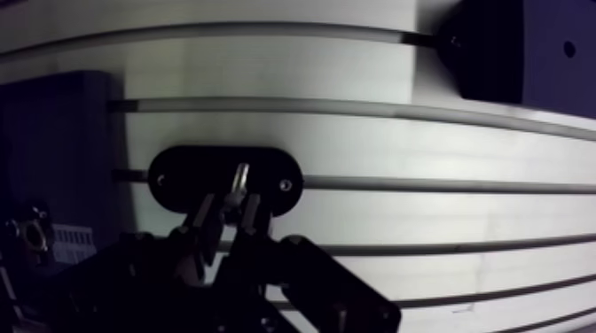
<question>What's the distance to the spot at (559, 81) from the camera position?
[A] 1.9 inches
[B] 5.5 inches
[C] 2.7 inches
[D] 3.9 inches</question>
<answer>B</answer>
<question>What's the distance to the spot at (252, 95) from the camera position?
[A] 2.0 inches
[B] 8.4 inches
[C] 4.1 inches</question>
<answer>B</answer>
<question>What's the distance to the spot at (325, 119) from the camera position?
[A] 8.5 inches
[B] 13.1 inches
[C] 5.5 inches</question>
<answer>A</answer>
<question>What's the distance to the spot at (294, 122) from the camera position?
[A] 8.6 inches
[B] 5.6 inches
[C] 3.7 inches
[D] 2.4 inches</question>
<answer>A</answer>
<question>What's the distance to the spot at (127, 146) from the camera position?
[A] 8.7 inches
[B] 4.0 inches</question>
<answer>A</answer>
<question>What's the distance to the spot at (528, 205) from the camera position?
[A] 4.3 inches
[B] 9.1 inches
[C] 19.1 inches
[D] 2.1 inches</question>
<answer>B</answer>
